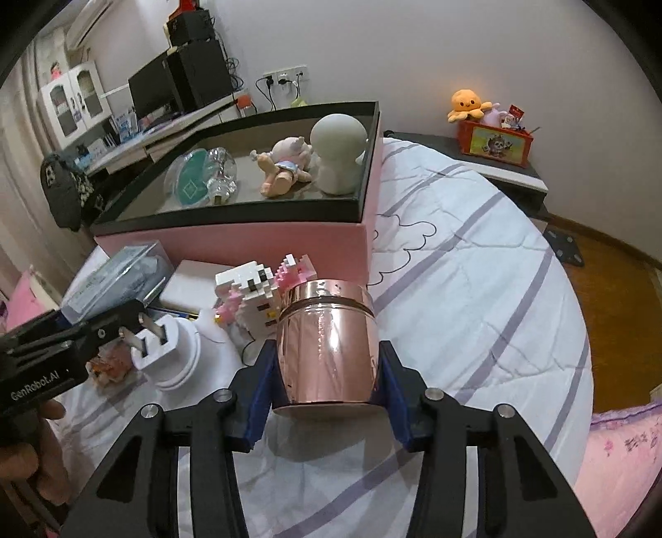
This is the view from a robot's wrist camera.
Camera distance of the white plug adapter at <166, 352>? Roughly is fine.
about 0.09 m

Camera distance of the rose-gold metal cup at <329, 344>? Roughly is fine.
about 0.09 m

Camera distance of pixel <159, 108>? Roughly is fine.
about 1.04 m

